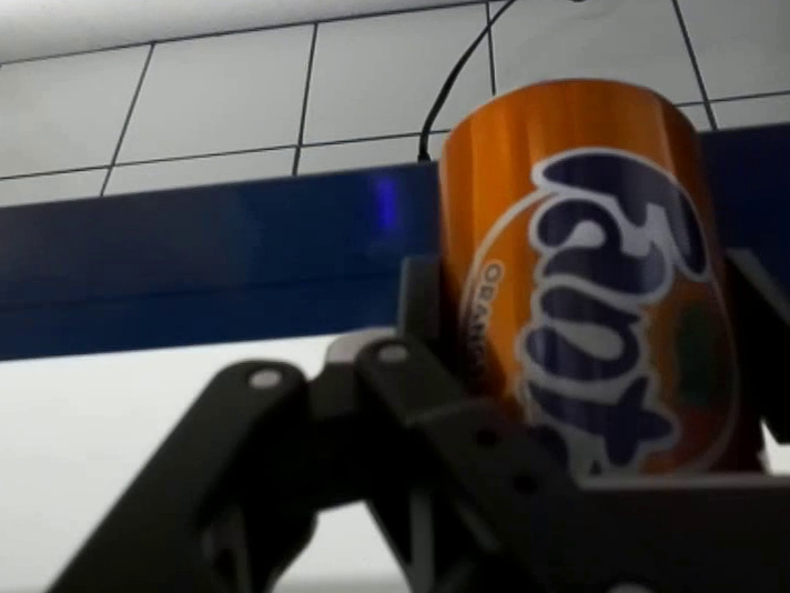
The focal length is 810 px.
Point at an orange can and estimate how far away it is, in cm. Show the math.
Location: (591, 263)
Edges: (456, 317), (723, 261)
Apparent span = √((723 − 456)² + (317 − 261)²) = 273 px
Actual span ≈ 4.9 cm
Distance = focal length × actual span / apparent span = 810 × 4.9 / 273 = 14.5 cm
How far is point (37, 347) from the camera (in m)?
0.278
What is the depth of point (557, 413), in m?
0.125
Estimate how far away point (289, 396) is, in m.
0.112
